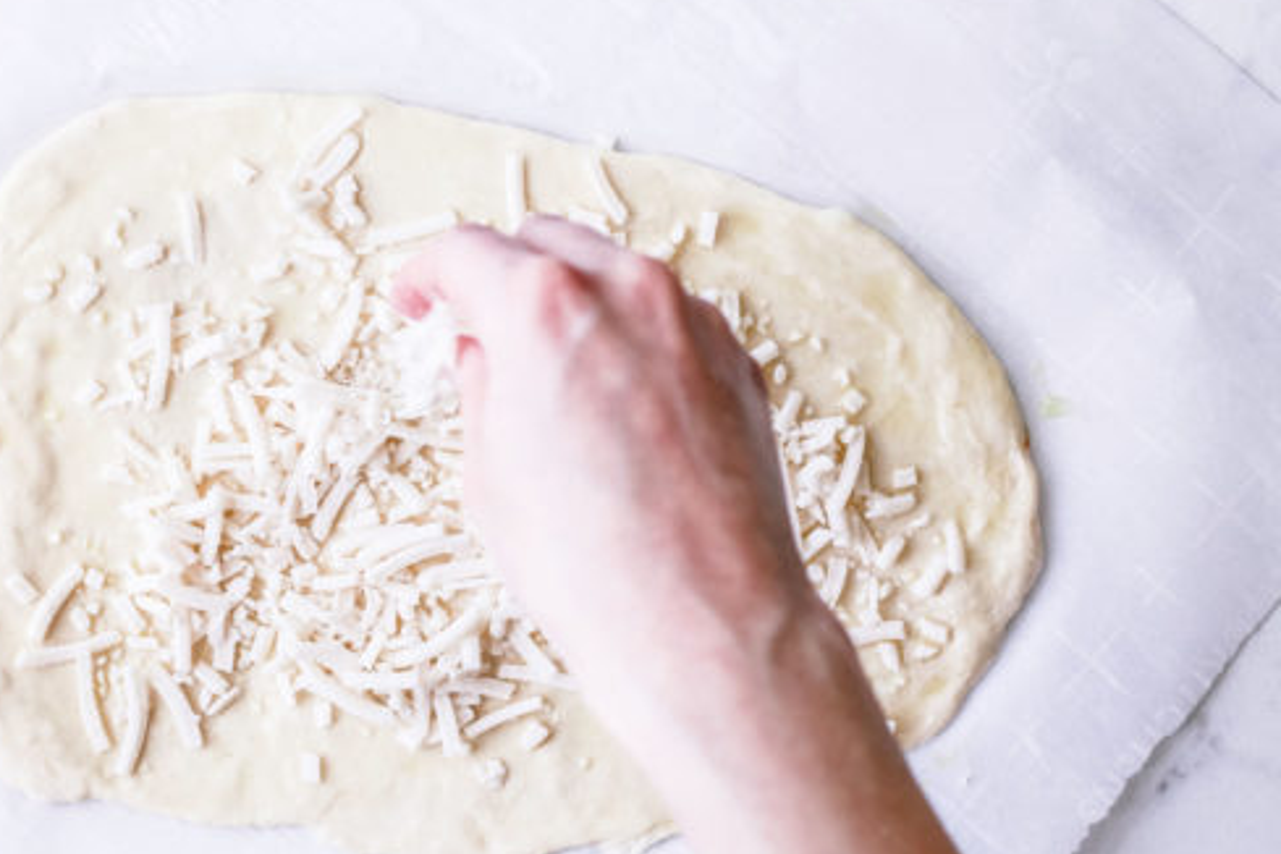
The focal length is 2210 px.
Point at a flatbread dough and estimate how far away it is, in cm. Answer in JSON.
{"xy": [402, 182], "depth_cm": 65.5}
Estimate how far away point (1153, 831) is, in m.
0.685
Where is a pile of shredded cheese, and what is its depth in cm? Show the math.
Position in the image: (375, 501)
Edge pixels: (14, 580), (957, 533)
Apparent size = sqrt((957 - 14)^2 + (580 - 533)^2) = 944 px
Real size ≈ 27.3 cm
Distance = focal length * real size / apparent size = 2210 * 27.3 / 944 = 63.9 cm
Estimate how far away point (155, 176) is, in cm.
65.4
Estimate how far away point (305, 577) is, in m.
0.635
